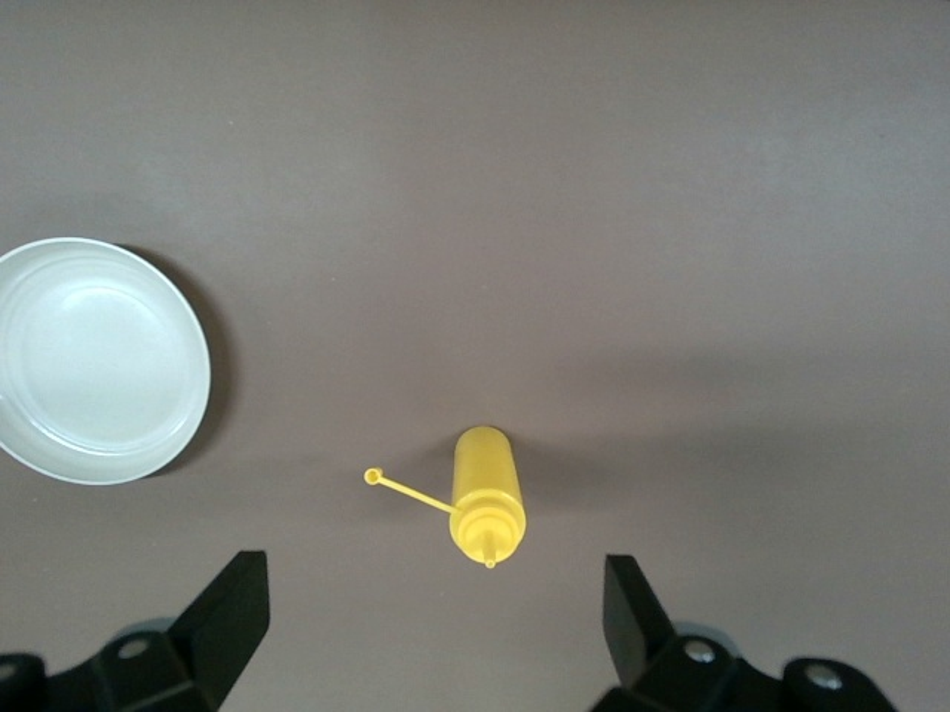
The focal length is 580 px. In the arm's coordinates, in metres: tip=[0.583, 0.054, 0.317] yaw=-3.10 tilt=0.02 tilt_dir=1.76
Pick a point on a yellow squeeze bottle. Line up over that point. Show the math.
Yellow squeeze bottle: pixel (486, 511)
Going straight down, the gripper lands at: (461, 377)
Gap right in the image ≈ 0.017 m
Gap up in the image ≈ -0.055 m
Image right, in the arm's axes = (cos(yaw), sin(yaw)) = (cos(-3.10), sin(-3.10)) = (-0.999, -0.042)
Image up, in the arm's axes = (-sin(yaw), cos(yaw)) = (0.042, -0.999)
Move = gap right × image right + gap up × image up = 0.017 × (-0.999, -0.042) + (-0.055) × (0.042, -0.999) = (-0.019, 0.054) m
Goal = tip + move = (0.583, 0.054) + (-0.019, 0.054) = (0.564, 0.108) m
Distance to move = √((-0.019)² + 0.054²) = 0.057 m
Already lined up (within 0.02 m)? 0.057 ≥ 0.02, so no
